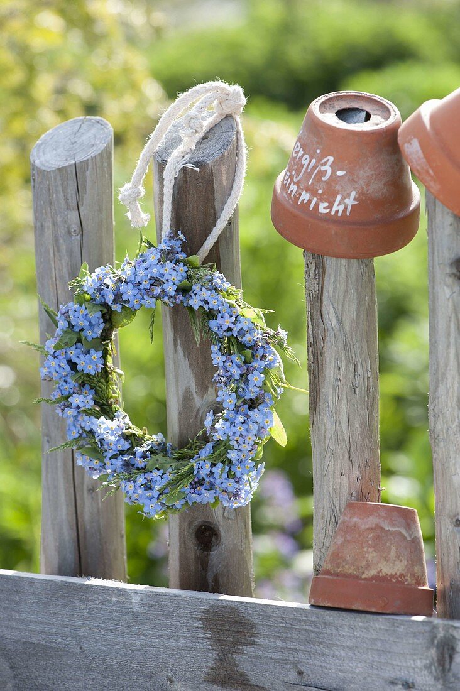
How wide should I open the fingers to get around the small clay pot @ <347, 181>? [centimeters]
12 cm
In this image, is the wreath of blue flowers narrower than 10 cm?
no
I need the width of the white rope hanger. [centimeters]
8 cm
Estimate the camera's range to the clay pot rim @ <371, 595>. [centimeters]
81 cm
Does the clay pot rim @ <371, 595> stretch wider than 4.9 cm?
yes
